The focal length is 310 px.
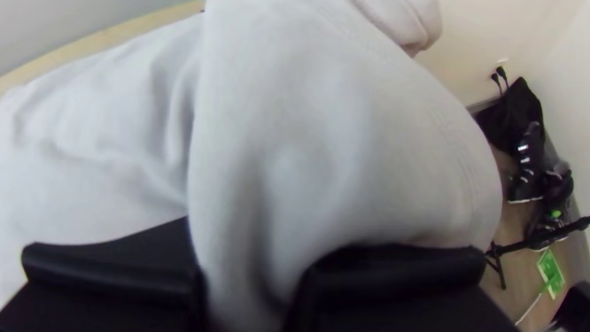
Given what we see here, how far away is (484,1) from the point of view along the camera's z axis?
1.610 feet

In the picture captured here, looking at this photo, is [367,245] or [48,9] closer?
[367,245]

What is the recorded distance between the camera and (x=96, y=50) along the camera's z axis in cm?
19.2

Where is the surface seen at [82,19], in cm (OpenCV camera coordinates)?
(-26.3, -17.8, 28.0)

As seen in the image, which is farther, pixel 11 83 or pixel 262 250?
pixel 11 83

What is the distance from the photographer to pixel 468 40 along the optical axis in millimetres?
608

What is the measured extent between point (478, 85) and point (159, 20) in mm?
1009

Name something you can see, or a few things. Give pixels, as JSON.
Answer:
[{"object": "green rectangular card", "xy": [551, 271]}]

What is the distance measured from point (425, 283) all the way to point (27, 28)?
0.453 metres

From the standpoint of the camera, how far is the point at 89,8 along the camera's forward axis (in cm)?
27.1

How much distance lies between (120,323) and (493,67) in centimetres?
107.2

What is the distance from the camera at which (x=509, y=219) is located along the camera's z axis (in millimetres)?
1047

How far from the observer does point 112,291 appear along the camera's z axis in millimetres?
35

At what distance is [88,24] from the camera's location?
0.949ft

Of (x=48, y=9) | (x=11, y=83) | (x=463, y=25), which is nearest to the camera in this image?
(x=11, y=83)

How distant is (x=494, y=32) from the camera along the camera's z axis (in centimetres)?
61.3

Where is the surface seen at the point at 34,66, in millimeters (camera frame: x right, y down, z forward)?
(-230, -82, 186)

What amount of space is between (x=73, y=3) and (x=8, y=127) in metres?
0.218
